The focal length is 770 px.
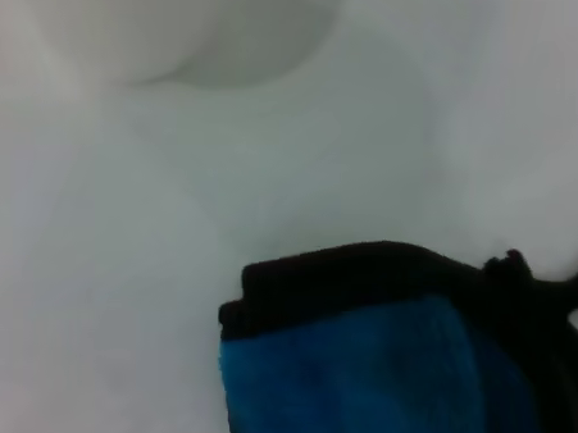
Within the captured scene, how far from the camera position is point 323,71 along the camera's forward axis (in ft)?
0.704

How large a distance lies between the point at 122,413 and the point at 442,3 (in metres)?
0.142

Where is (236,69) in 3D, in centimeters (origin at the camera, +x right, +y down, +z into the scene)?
(-1.4, -4.0, 21.3)

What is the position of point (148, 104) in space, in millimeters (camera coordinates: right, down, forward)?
(-38, -30, 209)

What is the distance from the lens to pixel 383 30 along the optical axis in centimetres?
21.9

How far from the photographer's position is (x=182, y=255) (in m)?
0.200

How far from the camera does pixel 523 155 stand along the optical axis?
216 mm

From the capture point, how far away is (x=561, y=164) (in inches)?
8.56

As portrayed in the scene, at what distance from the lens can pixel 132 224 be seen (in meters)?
0.201

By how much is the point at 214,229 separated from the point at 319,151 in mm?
36

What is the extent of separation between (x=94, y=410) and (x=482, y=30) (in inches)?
5.79

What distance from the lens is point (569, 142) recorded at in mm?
219

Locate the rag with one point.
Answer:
(412, 399)

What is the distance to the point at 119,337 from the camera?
194 mm

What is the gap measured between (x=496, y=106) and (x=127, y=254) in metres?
0.109
